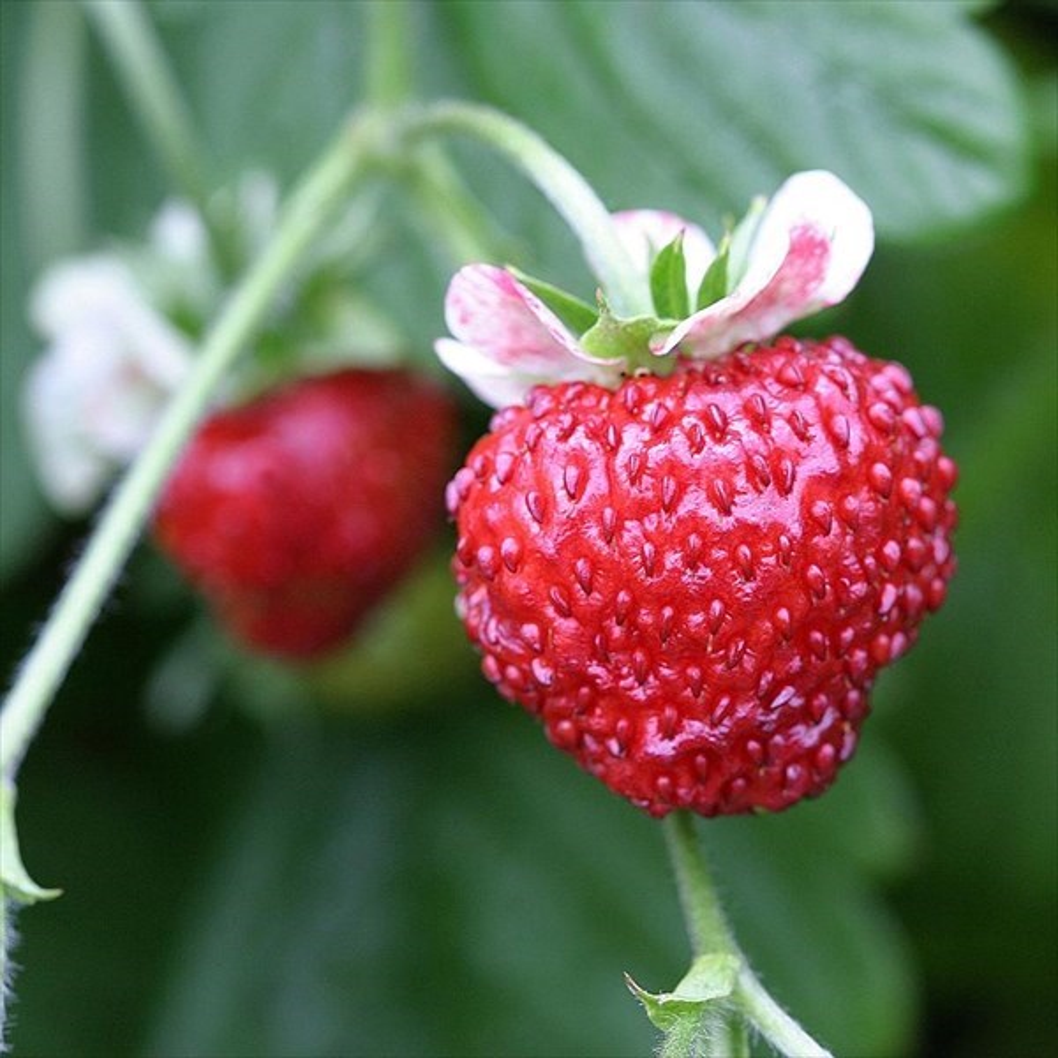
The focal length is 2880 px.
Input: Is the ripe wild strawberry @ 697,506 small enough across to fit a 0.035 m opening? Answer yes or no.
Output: Yes.
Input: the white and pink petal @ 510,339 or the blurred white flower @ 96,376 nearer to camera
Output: white and pink petal
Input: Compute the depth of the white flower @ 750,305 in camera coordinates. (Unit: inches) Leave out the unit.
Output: 3.4
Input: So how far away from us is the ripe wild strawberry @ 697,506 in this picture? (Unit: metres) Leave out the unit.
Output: 0.084
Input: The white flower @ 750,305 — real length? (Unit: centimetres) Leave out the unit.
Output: 1.3
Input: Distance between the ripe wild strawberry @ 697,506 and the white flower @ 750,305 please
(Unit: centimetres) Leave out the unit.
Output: 0.7
